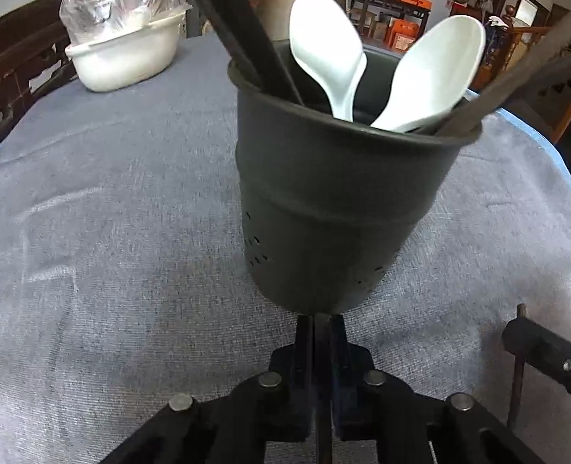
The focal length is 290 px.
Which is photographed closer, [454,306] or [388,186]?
[388,186]

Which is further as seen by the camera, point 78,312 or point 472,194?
point 472,194

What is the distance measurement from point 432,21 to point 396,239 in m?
4.84

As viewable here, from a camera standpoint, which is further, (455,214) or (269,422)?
(455,214)

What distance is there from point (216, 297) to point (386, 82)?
12.8cm

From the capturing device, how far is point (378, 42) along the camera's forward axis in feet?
10.18

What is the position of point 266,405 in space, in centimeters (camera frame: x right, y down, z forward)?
(-0.7, 5.2, 7.5)

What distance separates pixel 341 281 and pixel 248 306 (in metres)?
0.06

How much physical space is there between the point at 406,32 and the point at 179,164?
4.08 m

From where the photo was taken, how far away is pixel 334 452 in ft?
0.31

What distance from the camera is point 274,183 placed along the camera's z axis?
8.0 cm

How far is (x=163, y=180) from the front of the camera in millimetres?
192

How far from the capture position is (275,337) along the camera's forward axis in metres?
0.13

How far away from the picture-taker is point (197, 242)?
0.16 meters

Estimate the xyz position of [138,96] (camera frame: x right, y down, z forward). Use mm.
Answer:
(-180, -164, 283)

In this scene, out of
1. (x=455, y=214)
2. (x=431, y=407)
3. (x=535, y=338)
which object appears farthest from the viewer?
(x=455, y=214)

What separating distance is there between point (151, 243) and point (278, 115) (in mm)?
127

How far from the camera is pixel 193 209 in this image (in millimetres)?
176

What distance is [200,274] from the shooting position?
5.80 inches

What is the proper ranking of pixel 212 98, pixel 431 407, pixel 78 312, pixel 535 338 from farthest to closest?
pixel 212 98, pixel 78 312, pixel 535 338, pixel 431 407

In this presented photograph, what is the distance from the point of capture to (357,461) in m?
0.09

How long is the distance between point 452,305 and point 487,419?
0.342 ft

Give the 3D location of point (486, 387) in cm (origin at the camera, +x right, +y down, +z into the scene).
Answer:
(11.1, 8.6, 11.1)
